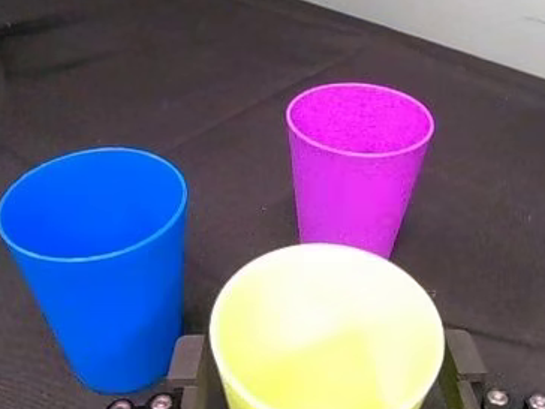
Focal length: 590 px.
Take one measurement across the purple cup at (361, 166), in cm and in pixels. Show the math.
True size ~ 5.4 cm
Edges: (291, 154), (416, 177)
Size in pixels = sqrt((416 - 291)**2 + (177 - 154)**2) = 127 px
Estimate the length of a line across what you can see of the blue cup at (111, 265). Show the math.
True size ~ 5.5 cm
Edges: (39, 305), (184, 227)
Size in pixels = sqrt((184 - 39)**2 + (305 - 227)**2) = 165 px
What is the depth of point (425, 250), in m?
0.31
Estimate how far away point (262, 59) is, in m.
0.49
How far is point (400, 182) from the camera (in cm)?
24.7
